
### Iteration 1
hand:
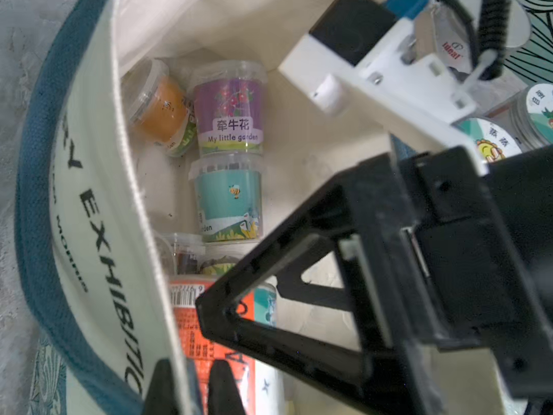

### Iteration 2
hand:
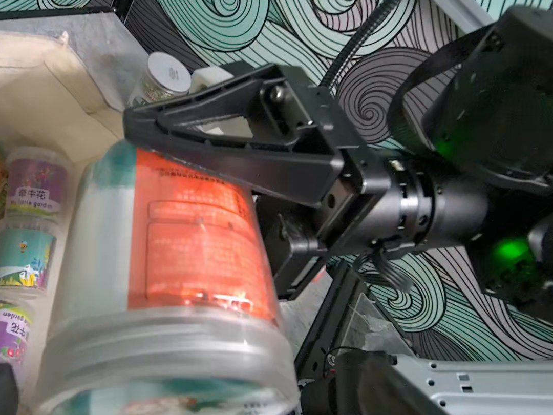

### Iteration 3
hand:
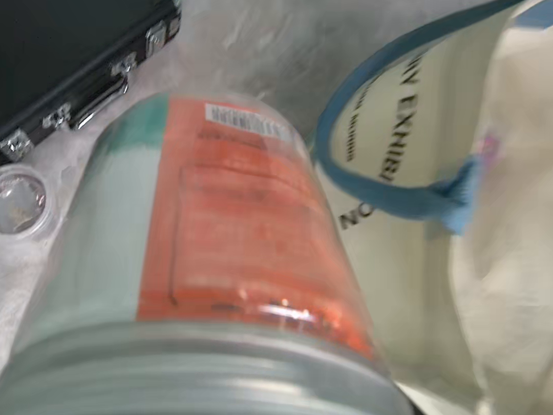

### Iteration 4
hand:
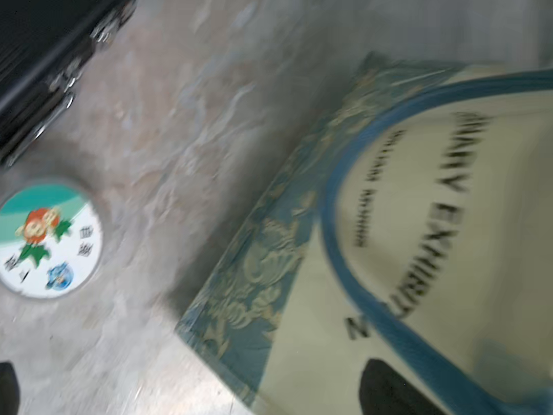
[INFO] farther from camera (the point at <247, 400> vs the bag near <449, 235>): point at <247, 400>
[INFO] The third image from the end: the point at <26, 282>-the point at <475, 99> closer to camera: point at <475, 99>
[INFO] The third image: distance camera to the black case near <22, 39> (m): 0.296
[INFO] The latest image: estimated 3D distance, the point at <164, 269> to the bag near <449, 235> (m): 0.234
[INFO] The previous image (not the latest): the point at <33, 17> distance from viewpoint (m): 0.304
